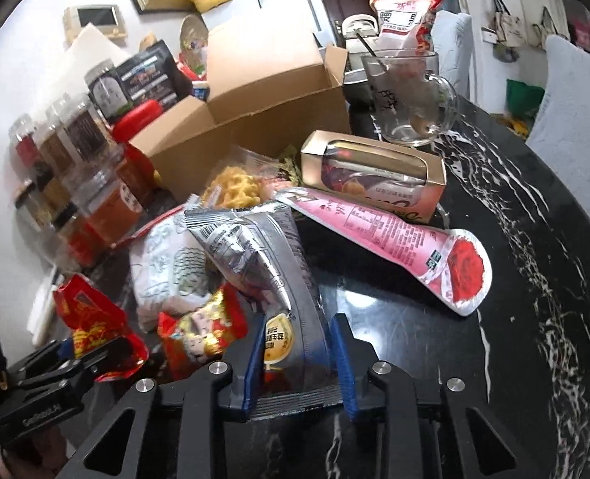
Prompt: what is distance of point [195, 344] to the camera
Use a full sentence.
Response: In camera coordinates, point [195, 344] has a depth of 12.6 centimetres.

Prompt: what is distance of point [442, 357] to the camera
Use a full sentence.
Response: In camera coordinates, point [442, 357] has a depth of 10.8 centimetres.

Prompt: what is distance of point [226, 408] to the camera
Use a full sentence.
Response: In camera coordinates, point [226, 408] has a depth of 6.0 centimetres.

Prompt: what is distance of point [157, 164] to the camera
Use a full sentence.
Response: In camera coordinates, point [157, 164] has a depth of 26.1 centimetres.

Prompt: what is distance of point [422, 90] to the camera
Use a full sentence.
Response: In camera coordinates, point [422, 90] has a depth of 19.4 centimetres.

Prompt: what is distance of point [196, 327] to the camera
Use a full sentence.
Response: In camera coordinates, point [196, 327] has a depth of 13.1 centimetres.

